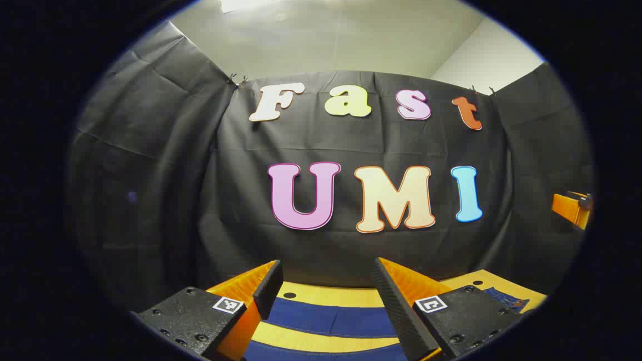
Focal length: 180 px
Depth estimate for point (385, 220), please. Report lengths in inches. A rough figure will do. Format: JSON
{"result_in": 20}
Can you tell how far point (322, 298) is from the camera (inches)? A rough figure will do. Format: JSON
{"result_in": 20}
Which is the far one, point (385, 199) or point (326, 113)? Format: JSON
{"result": "point (326, 113)"}
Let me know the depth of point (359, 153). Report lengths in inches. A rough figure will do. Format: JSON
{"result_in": 24}
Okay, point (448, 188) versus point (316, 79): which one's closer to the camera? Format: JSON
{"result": "point (448, 188)"}
